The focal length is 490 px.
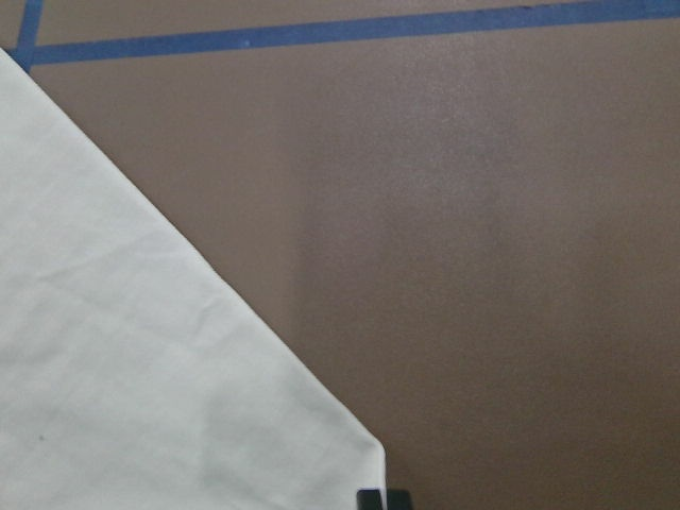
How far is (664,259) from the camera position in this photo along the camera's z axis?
0.169 m

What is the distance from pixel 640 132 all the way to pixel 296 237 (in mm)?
134

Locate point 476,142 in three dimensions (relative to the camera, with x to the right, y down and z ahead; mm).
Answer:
(52, -43, 189)

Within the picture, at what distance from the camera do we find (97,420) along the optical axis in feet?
0.608

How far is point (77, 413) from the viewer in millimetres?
187

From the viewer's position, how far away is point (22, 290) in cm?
20.3

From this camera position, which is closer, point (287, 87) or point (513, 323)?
point (513, 323)

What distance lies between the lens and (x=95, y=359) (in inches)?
7.52

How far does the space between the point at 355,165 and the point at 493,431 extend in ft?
0.359

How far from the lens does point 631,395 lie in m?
0.161

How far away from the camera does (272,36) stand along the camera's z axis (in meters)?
0.215

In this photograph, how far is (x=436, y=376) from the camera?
0.172 metres

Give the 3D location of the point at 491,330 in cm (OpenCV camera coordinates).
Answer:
(5.3, 2.7, 17.3)

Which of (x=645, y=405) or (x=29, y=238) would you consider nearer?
(x=645, y=405)

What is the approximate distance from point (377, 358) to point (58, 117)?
178 mm

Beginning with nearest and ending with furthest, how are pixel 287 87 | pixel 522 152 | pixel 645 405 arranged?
pixel 645 405, pixel 522 152, pixel 287 87

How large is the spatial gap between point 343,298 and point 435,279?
34 mm

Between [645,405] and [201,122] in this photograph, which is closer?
[645,405]

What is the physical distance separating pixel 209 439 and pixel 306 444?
0.036 meters

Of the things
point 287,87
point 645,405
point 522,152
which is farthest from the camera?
point 287,87

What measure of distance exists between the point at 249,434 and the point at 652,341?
14.2 cm

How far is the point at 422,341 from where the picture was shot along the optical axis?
0.576 ft

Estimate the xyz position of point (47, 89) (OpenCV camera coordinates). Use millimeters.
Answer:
(-136, -76, 227)
